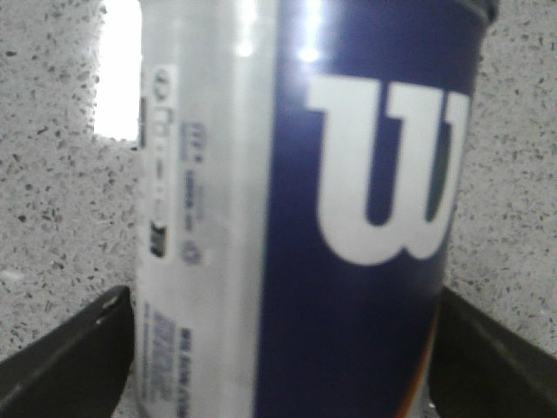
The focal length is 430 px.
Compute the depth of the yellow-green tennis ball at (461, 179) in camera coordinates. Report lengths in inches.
I don't see any yellow-green tennis ball in this image.
Give the pixel coordinates of the can.
(296, 219)
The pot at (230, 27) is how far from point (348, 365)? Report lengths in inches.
I can't spot any pot.
camera to point (488, 236) longer than camera to point (458, 379)?
Yes.
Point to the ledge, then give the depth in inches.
I can't see the ledge here.
